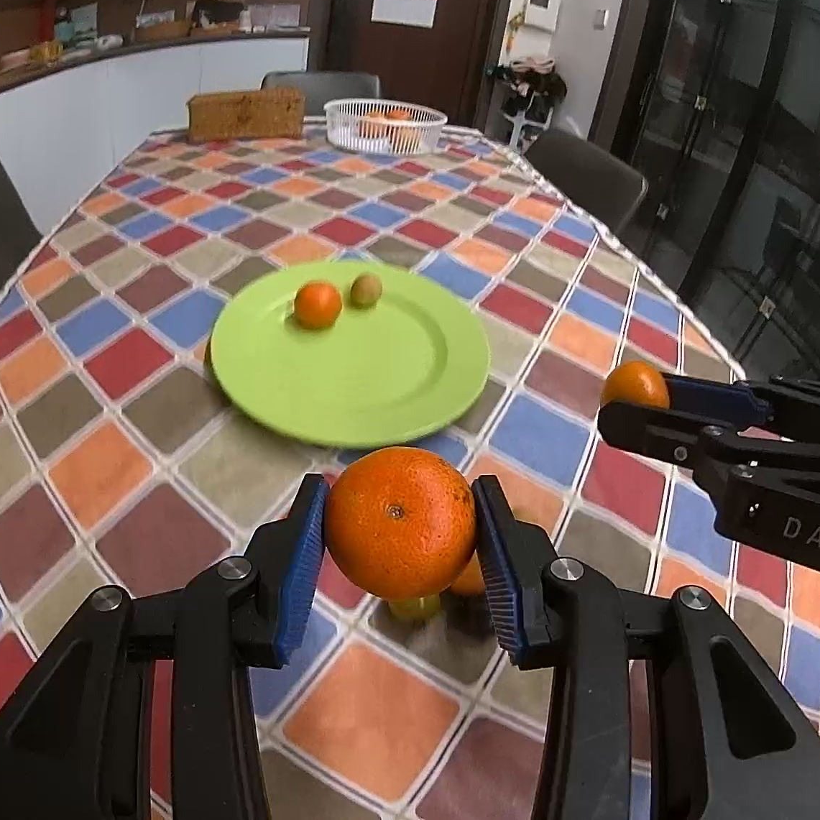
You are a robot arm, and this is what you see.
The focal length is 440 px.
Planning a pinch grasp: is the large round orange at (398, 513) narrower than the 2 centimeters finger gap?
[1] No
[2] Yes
1
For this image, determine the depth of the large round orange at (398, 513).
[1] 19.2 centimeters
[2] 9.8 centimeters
2
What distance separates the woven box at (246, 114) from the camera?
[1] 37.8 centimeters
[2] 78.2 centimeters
2
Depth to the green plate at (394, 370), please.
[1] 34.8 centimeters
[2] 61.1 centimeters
1
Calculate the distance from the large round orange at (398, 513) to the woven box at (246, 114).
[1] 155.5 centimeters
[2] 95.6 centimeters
2
